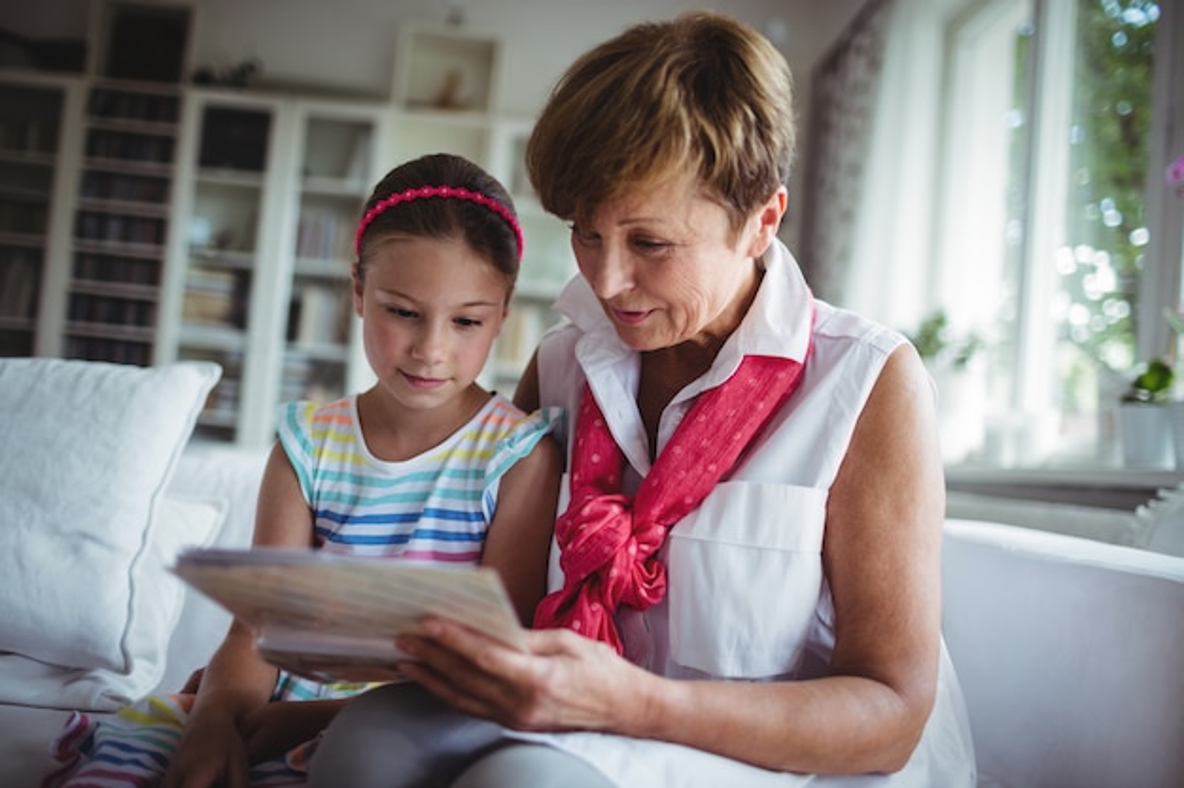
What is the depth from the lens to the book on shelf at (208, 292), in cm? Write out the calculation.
Edges: (211, 269), (211, 325)
True size parallel to the image plane ≈ 28.4 cm
Size in the image = 325 - 269 = 56 px
Focal length ≈ 1060 px
Depth = focal length × true size / size in the image = 1060 × 28.4 / 56 = 537.6 cm
